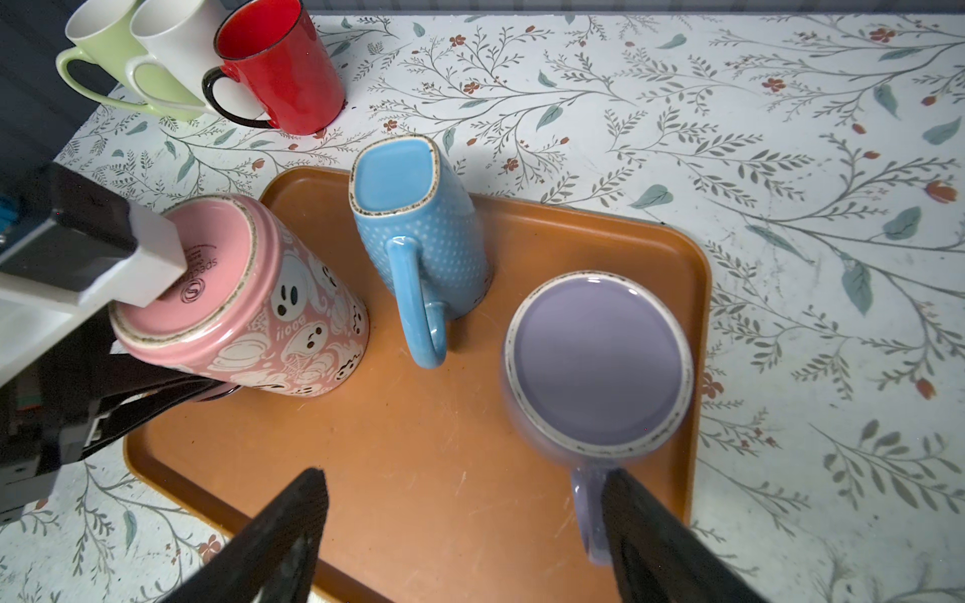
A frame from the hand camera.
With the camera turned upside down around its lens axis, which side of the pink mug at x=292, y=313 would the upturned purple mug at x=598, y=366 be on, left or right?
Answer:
Left.
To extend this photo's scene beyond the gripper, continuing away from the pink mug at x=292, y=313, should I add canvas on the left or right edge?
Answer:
Right.
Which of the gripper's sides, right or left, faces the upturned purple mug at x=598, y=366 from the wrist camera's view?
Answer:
Right.
